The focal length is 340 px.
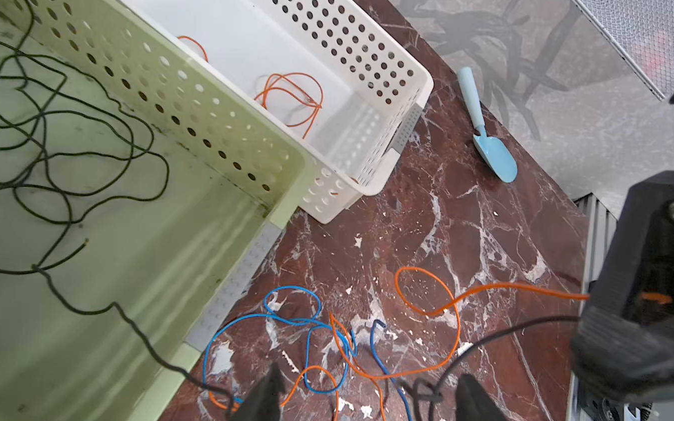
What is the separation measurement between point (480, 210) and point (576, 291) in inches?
7.80

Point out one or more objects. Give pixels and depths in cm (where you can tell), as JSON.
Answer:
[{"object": "white basket", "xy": [409, 74], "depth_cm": 39.8}, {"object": "orange cable", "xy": [504, 285]}]

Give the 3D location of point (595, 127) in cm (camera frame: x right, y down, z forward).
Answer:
(47.6, -14.3, 57.1)

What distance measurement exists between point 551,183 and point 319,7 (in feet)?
1.604

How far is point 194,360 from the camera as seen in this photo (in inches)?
6.95

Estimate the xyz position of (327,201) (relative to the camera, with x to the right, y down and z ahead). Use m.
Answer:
(-0.007, -0.008, 0.305)

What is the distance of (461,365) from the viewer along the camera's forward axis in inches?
13.40

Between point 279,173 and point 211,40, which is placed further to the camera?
point 211,40

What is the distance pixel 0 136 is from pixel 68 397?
0.173 metres

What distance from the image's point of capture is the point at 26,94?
0.266m

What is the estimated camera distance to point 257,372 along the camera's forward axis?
0.262m

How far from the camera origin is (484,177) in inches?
19.64

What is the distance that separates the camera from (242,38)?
391 mm

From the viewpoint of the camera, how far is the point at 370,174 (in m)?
0.311

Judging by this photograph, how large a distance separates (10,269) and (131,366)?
0.091 metres

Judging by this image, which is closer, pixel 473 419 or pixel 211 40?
pixel 473 419

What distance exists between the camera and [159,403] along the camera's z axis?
0.538 ft

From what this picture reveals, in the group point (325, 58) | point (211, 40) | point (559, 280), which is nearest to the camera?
point (211, 40)
